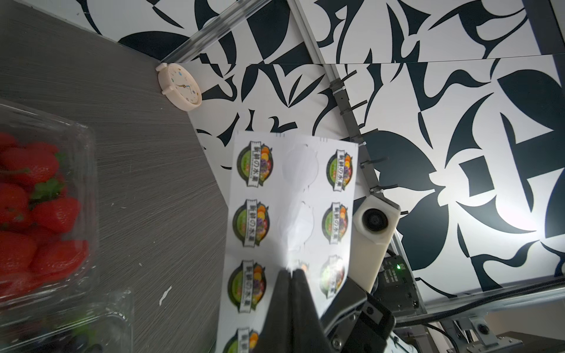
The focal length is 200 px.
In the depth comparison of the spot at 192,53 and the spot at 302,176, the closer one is the spot at 302,176.
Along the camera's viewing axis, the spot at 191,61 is 67.9 cm out.
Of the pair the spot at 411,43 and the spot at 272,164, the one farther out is the spot at 411,43.
